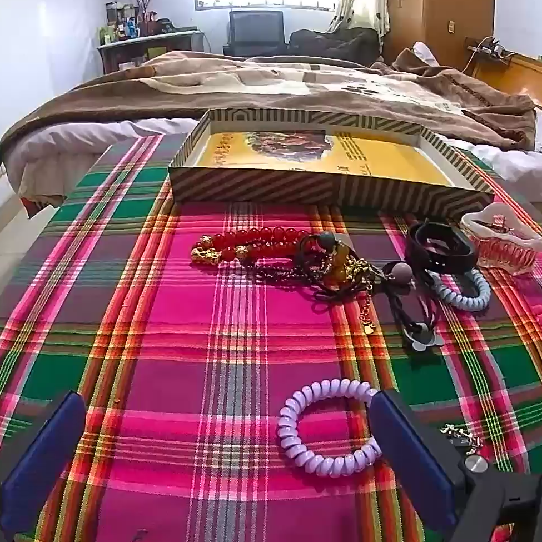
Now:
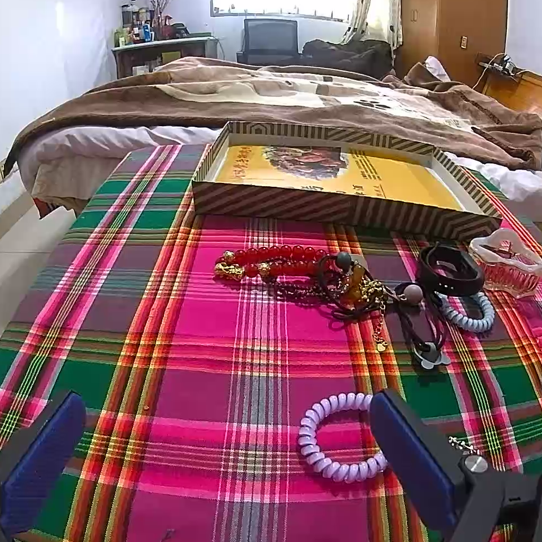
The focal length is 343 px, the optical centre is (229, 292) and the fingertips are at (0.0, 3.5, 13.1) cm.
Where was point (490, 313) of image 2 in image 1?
[485, 290]
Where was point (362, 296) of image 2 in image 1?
[347, 276]
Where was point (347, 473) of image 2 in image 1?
[331, 467]
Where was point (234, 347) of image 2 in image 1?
[209, 334]
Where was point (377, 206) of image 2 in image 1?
[362, 184]
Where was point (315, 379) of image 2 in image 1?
[297, 365]
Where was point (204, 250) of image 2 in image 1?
[182, 237]
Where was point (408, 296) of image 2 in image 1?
[397, 274]
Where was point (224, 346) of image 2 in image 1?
[199, 333]
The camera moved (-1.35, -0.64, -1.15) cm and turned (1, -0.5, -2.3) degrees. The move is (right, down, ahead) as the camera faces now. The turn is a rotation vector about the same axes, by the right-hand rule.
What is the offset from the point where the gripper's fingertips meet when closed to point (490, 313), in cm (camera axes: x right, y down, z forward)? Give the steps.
Match in image 1: (485, 290)
Lens distortion: too large to triangulate
Depth ≈ 20.9 cm
Right of the camera ≈ 20.3 cm
Down from the camera ≈ 1.6 cm
From the fingertips = (right, down, depth) - fingertips = (20.3, 1.6, 20.9) - (0.0, 3.5, 13.1) = (20.3, -1.9, 7.8) cm
Would the fingertips close on that exact spot? no
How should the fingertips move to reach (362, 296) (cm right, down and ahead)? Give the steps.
Match in image 1: (347, 276)
Lens distortion: too large to triangulate
Depth ≈ 22.8 cm
Right of the camera ≈ 9.3 cm
Down from the camera ≈ 0.3 cm
From the fingertips = (right, down, depth) - fingertips = (9.3, 0.3, 22.8) - (0.0, 3.5, 13.1) = (9.3, -3.2, 9.7) cm
Would the fingertips close on that exact spot? no
